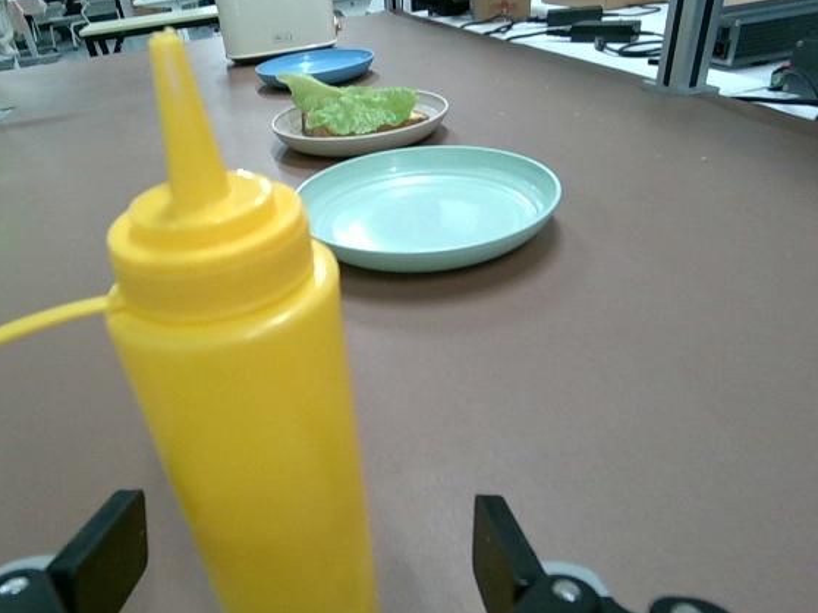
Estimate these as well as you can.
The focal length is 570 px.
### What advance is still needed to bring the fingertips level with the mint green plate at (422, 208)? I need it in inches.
11.3 inches.

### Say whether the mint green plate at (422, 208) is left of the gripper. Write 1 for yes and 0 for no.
0

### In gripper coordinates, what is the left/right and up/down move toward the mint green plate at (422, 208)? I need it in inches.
2.7 inches to the right; 3.8 inches up.

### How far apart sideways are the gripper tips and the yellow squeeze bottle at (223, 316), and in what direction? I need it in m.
0.011 metres to the left.

